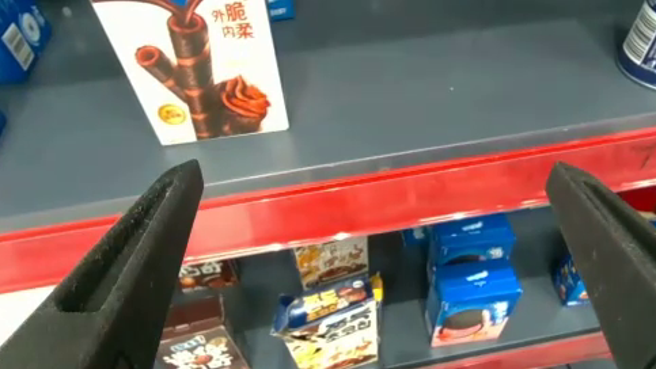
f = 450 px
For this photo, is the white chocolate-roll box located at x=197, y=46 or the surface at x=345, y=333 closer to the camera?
the white chocolate-roll box located at x=197, y=46
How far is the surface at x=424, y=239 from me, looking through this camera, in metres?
0.644 m
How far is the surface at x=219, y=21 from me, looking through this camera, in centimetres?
22.2 cm
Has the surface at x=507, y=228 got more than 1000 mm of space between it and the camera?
no
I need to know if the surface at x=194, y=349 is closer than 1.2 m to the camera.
yes
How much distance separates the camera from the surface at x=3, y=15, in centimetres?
32.1 cm
